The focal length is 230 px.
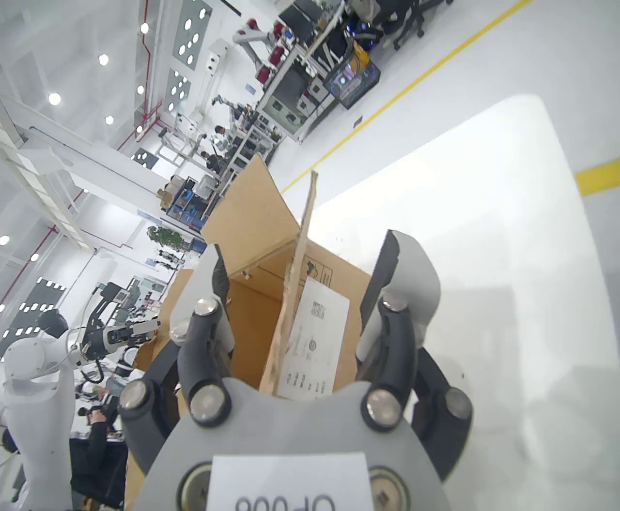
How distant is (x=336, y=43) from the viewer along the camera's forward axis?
8.323ft

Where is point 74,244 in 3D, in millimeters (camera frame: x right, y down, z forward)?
(-5473, -132, 5368)

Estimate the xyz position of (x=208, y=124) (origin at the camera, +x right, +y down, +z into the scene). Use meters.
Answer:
(-2.242, -2.980, 5.439)

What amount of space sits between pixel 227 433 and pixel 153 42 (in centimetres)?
737.8

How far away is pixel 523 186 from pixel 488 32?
1.880 m

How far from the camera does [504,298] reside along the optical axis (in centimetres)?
21.9

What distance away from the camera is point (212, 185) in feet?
15.548

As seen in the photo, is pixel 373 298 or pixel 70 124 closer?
pixel 373 298

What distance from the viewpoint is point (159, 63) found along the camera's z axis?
5.149 metres

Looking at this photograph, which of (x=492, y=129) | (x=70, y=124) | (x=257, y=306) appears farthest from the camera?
(x=70, y=124)

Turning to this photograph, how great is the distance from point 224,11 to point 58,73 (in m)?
3.232

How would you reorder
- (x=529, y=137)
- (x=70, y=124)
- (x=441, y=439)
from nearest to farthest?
(x=441, y=439), (x=529, y=137), (x=70, y=124)

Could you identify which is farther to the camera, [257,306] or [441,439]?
[257,306]

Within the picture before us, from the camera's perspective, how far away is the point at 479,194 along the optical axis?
288mm

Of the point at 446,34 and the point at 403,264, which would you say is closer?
the point at 403,264

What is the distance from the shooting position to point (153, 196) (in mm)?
4591

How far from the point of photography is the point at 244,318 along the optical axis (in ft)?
1.690

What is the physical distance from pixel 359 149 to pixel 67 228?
6444 mm

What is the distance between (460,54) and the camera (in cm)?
141.8

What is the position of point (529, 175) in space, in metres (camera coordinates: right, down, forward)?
(0.258, -0.084, 0.245)

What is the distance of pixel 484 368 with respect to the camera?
20.8cm

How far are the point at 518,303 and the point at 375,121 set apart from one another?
86.48 inches

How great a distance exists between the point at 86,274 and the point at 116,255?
28.99 inches
